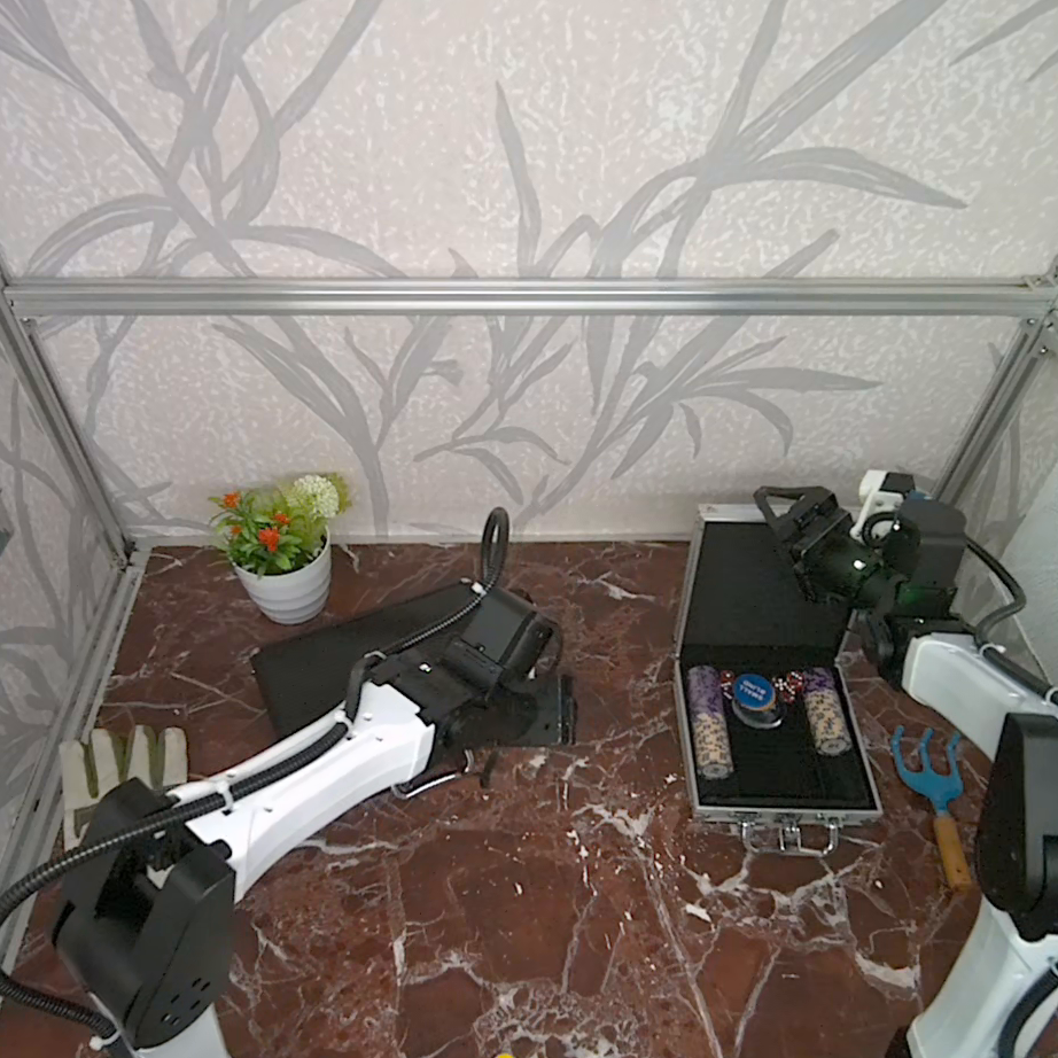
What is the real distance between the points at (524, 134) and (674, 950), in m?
0.84
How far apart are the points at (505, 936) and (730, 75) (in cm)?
88.0
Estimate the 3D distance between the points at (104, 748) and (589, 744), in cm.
57.6
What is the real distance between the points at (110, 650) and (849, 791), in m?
0.95
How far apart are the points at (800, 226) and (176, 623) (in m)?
0.91
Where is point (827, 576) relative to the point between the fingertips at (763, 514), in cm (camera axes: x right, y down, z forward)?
3.5, 7.3, -9.1
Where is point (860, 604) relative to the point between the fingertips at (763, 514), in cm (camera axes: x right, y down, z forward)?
5.6, 10.1, -11.6
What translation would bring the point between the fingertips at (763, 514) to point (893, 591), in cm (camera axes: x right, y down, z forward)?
6.1, 9.1, -17.1
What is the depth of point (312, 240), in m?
0.93
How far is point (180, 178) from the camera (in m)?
0.88
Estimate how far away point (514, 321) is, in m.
1.01
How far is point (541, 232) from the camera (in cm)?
92.7
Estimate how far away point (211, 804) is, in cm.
48.6
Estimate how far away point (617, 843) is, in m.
0.94
